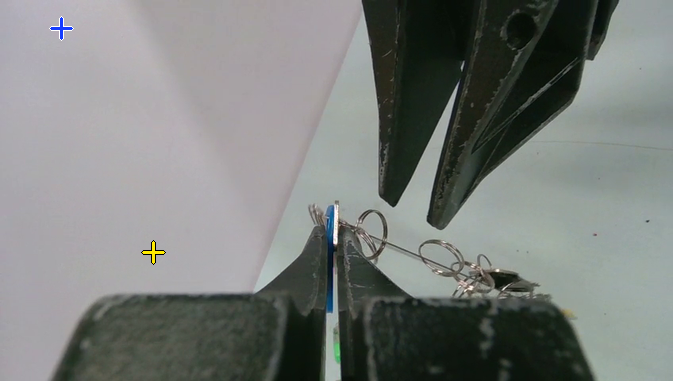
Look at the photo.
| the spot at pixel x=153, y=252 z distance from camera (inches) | 24.8 |
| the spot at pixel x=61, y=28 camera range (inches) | 19.9 |
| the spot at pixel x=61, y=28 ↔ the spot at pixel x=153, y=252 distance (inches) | 15.2 |
